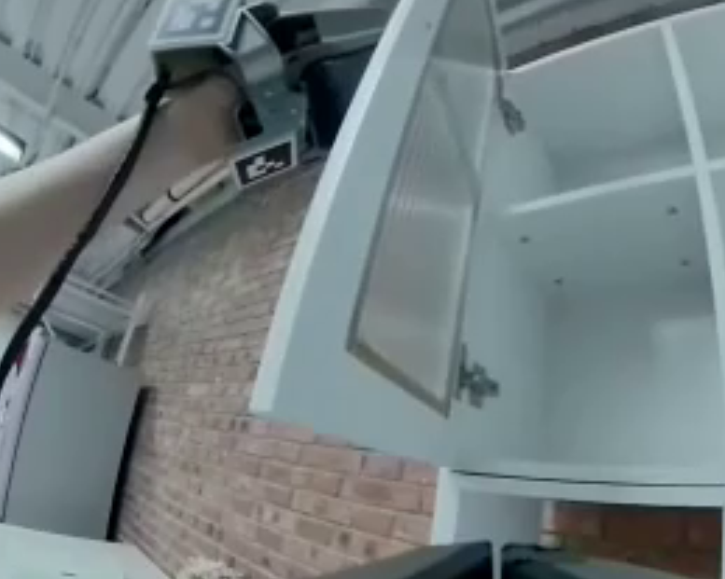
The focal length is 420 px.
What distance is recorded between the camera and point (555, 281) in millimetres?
623

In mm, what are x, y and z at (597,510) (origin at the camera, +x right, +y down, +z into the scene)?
(345, 343, 522)

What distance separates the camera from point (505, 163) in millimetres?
590

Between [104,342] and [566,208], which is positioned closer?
[566,208]

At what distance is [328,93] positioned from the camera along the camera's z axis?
342 millimetres

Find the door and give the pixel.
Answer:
(412, 186)

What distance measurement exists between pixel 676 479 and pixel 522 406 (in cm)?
28.9

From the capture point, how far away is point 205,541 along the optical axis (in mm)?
1273

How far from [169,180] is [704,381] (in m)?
0.655

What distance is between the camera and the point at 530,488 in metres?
0.343

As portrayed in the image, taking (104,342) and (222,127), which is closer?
(222,127)

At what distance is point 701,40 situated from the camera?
0.462 metres

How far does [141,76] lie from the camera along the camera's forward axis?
2296 mm

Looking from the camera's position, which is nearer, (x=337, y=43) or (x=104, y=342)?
(x=337, y=43)

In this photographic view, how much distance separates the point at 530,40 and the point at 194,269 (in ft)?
6.476

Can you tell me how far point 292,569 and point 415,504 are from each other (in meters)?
0.424

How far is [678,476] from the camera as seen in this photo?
24.7 cm

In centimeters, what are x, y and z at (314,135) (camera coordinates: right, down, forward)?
(-4.2, -12.6, 35.4)
